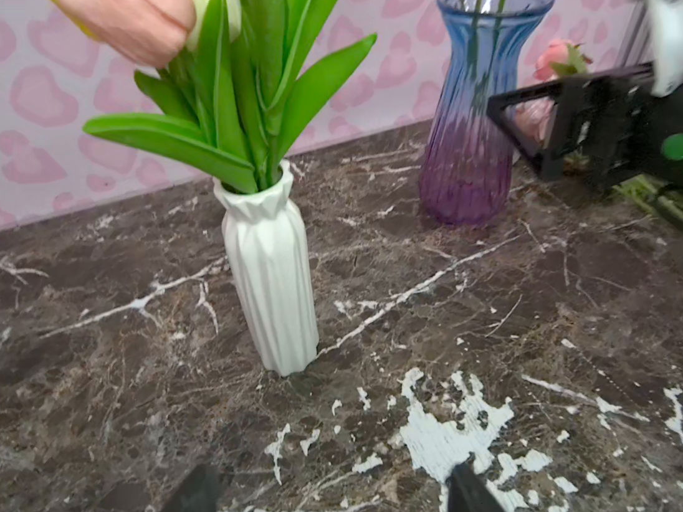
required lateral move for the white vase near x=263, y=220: left
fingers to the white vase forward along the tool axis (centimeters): 19
